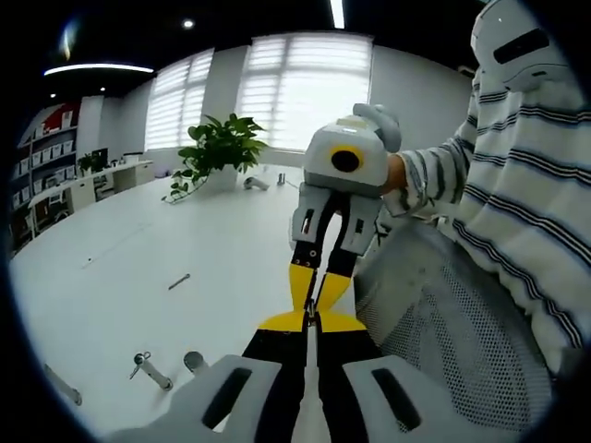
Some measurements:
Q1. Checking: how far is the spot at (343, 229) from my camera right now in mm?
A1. 178

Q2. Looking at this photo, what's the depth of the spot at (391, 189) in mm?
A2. 247

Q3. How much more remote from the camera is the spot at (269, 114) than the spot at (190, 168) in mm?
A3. 1514

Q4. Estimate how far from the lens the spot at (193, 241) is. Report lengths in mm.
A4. 411

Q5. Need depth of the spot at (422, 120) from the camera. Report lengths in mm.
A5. 1841

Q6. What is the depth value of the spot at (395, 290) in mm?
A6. 281

